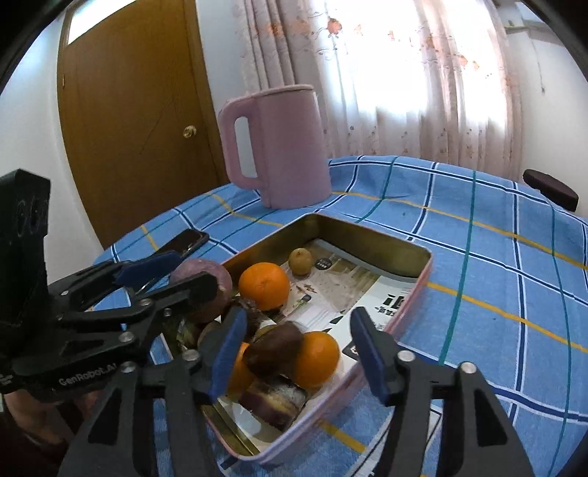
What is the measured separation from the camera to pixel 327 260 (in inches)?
9.79

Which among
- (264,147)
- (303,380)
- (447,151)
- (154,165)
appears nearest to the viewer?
(303,380)

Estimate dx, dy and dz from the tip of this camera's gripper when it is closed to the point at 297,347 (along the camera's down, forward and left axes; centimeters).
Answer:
(1.9, -0.6, 0.0)

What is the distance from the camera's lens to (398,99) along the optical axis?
88.9 centimetres

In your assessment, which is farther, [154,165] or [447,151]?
[447,151]

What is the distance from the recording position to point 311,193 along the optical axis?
0.385 meters

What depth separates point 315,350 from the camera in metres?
0.129

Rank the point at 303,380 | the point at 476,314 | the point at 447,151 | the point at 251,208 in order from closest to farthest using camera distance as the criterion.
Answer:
the point at 303,380, the point at 476,314, the point at 251,208, the point at 447,151

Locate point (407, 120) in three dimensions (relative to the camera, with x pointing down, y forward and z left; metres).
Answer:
(-0.708, 0.948, -0.595)

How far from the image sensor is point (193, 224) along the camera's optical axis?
0.389 meters

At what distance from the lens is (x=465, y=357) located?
0.123 m

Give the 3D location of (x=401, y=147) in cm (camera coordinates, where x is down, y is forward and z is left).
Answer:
(-56.5, 101.9, -56.4)

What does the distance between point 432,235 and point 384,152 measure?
100.0 centimetres

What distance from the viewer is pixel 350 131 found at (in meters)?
0.914

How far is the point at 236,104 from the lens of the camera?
28.8 centimetres

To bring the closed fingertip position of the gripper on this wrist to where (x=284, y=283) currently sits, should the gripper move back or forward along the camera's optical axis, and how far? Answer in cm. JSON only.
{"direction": "forward", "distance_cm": 6.7}

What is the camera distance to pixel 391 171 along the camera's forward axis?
36.1 cm

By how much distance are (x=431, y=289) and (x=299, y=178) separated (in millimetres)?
273

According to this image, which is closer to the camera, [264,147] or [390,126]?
[264,147]

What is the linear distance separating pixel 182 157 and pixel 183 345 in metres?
0.990

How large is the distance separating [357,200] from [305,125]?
0.511 ft

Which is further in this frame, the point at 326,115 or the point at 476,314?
the point at 326,115

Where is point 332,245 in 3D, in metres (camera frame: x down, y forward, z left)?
(-0.008, 0.260, -0.041)

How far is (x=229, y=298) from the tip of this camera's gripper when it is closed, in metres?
0.063

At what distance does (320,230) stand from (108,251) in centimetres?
40.1

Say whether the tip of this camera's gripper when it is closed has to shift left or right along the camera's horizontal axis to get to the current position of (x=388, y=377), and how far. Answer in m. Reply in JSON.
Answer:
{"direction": "right", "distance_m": 0.032}

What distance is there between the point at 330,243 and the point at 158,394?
229mm
